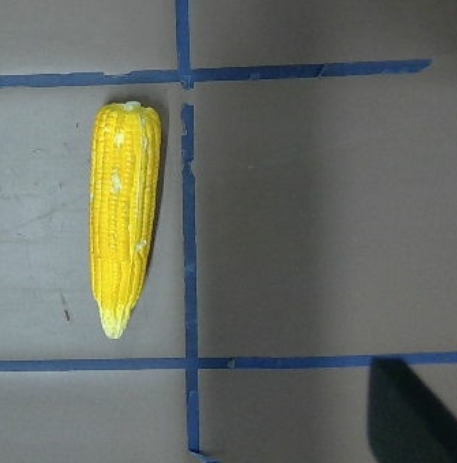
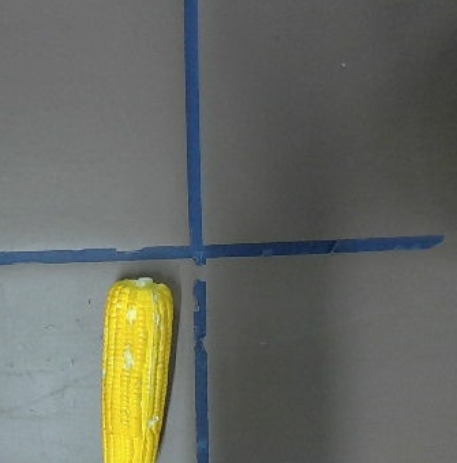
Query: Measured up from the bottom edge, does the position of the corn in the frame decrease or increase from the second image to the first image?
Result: Increase
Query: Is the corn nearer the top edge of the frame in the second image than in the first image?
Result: No
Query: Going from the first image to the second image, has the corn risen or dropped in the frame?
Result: Dropped
